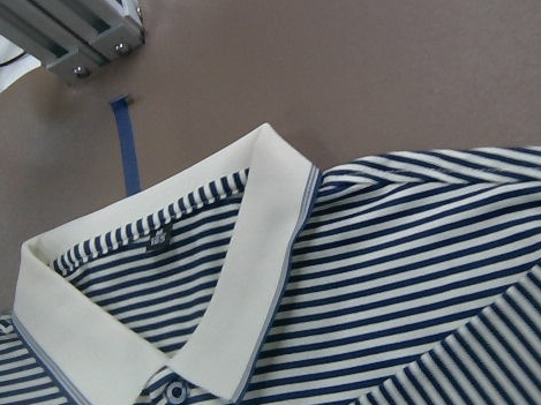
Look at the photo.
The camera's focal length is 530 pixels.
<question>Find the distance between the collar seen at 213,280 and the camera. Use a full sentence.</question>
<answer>In camera coordinates, the collar seen at 213,280 has a depth of 0.272 metres.</answer>
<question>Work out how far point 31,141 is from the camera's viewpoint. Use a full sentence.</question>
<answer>Point 31,141 appears at a camera distance of 0.364 metres.</answer>
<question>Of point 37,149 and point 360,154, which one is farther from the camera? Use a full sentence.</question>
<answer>Between point 360,154 and point 37,149, the more distant from the lens is point 37,149.</answer>
